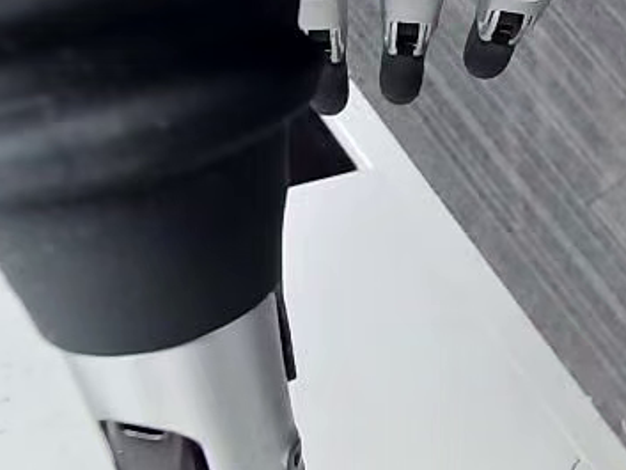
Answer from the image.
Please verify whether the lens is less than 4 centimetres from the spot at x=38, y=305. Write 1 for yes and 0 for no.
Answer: 0
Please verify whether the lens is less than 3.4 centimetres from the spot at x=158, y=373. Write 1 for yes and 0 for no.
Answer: 0
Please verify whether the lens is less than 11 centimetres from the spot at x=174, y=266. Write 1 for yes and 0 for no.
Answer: 1
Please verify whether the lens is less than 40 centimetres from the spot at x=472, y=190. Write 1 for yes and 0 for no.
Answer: 0
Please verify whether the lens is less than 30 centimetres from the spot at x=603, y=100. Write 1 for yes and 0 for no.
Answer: 0
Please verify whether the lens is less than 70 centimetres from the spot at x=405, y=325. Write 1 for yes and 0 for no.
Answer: 1
